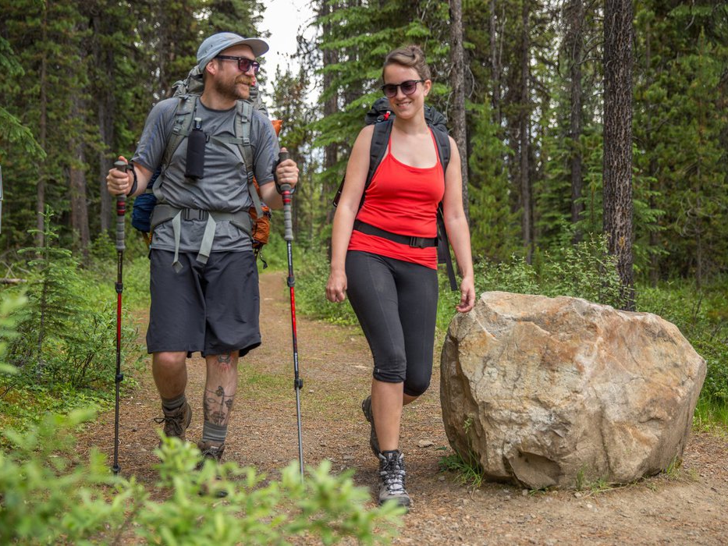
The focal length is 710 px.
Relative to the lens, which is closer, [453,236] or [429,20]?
[453,236]

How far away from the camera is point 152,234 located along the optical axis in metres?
4.37

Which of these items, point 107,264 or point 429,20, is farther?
point 107,264

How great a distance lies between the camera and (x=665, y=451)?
4497 mm

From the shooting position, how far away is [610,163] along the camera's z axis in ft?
32.3

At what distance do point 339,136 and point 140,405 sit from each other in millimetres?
8743

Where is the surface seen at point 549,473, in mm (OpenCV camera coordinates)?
(1124, 1211, 4274)

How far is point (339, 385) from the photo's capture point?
8.03m

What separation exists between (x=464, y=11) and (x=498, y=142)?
449cm

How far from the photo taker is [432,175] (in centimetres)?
435

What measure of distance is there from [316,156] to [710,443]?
94.6 ft

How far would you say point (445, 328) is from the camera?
1064 centimetres

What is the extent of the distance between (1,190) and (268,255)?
75.4 ft

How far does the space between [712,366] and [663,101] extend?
1021 cm

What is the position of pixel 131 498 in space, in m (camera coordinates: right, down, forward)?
(-1.26, 1.22, 3.88)

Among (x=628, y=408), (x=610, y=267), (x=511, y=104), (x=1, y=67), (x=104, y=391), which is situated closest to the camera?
(x=628, y=408)

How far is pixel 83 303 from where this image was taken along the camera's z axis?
259 inches

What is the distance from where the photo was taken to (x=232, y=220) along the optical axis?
4.40 metres

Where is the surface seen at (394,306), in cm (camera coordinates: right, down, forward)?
(18, 20, 424)

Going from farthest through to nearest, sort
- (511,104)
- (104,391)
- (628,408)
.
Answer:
(511,104) > (104,391) > (628,408)

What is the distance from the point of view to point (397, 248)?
14.1 ft

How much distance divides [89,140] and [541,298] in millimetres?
17574

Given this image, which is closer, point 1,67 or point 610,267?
point 610,267
